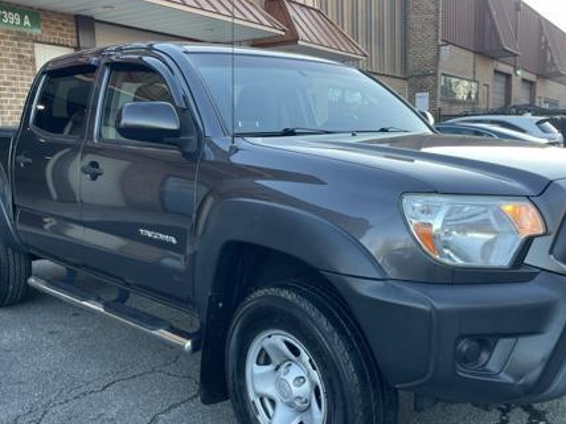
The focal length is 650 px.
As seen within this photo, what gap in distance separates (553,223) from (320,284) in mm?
904

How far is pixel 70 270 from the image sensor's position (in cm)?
445

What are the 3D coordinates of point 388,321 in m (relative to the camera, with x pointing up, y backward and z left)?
(-0.38, -2.24, -0.37)

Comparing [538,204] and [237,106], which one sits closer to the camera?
[538,204]

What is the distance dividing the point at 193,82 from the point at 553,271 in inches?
76.0

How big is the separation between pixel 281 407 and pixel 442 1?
23761 mm

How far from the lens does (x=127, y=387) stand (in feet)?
12.2

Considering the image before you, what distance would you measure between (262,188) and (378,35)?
814 inches

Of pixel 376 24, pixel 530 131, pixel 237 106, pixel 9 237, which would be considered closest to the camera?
pixel 237 106

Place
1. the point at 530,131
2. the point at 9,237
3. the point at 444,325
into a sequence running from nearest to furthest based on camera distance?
the point at 444,325, the point at 9,237, the point at 530,131

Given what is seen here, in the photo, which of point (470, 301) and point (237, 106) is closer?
point (470, 301)

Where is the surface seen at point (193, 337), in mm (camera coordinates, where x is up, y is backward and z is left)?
(-608, -3136, 430)

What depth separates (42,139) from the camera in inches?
172

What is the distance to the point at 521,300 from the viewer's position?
216 centimetres

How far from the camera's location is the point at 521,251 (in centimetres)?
223

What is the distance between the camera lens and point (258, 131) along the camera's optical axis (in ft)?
10.7

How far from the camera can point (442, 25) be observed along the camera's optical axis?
24095 mm

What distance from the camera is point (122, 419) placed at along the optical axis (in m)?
3.32

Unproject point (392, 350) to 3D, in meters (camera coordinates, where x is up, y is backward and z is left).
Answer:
(-0.49, -2.25, -0.38)

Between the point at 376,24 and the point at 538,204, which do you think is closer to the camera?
the point at 538,204

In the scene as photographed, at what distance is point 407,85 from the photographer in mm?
24456

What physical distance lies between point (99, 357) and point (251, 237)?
202cm

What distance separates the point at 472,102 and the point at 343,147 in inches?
1026
